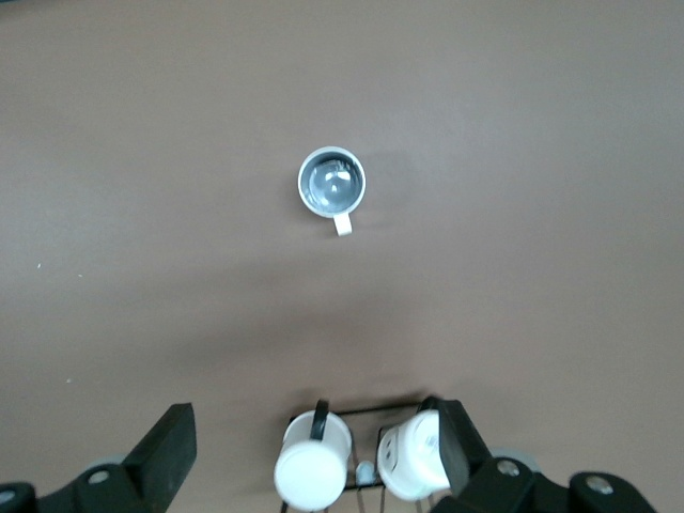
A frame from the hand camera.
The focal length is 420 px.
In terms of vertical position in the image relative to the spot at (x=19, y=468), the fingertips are further up.
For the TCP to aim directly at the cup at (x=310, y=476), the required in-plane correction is 2.7 centimetres left and 23.3 centimetres down.
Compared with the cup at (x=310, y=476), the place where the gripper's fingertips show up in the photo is higher.
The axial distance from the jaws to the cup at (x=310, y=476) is 29.6 centimetres.
